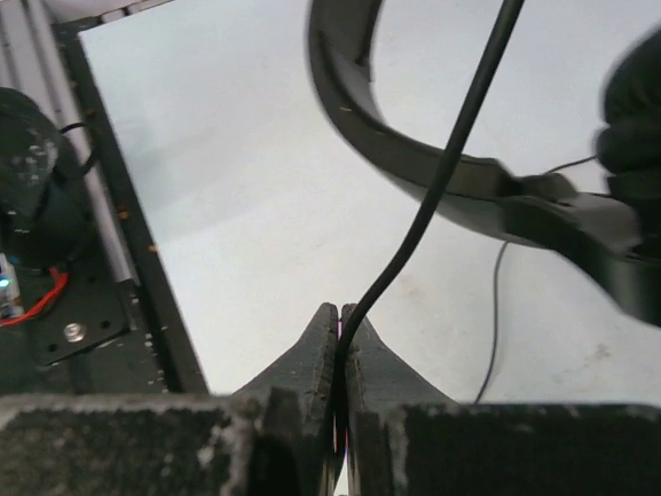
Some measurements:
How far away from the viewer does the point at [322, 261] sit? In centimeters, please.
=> 39.1 cm.
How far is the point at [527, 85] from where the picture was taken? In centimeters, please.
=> 45.9 cm.
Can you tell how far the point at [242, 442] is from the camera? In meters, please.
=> 0.033 m.
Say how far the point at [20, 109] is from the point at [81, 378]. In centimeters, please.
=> 18.7 cm.
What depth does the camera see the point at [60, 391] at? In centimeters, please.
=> 35.1 cm.
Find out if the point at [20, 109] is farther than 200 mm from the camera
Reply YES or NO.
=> YES.
